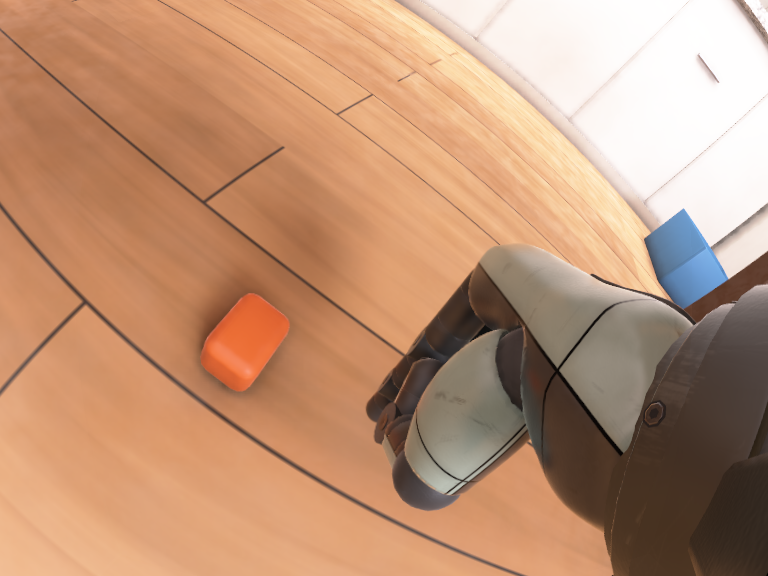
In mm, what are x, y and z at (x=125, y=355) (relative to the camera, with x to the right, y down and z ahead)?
(-149, 39, 190)

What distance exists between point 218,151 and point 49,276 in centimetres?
18.3

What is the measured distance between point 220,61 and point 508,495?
54.2 cm

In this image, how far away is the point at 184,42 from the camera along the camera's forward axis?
0.373 m

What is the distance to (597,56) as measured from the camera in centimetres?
99.5

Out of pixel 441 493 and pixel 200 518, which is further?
pixel 200 518

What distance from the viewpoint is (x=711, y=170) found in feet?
3.405

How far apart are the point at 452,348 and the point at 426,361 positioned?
1.3 centimetres

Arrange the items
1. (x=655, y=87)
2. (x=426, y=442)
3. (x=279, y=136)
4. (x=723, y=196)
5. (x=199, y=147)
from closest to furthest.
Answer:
(x=426, y=442) < (x=199, y=147) < (x=279, y=136) < (x=655, y=87) < (x=723, y=196)

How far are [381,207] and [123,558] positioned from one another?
0.360 m

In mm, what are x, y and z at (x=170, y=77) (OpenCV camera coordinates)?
(-224, -221, 328)

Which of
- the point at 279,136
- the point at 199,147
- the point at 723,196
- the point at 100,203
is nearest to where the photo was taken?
the point at 100,203

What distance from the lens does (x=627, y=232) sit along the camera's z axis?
989 millimetres

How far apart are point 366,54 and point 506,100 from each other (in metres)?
0.541

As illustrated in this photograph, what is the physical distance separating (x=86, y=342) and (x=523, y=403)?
0.739 ft

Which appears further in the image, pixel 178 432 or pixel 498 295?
pixel 178 432

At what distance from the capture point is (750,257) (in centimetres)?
101.6

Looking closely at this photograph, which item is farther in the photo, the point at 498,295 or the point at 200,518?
the point at 200,518

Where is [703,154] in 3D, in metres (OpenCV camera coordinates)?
(1.138, -0.476, 1.017)

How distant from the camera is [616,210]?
1.051m

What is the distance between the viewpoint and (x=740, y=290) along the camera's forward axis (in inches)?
17.78

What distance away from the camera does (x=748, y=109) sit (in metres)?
0.840

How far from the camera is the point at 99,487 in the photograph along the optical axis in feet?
0.478
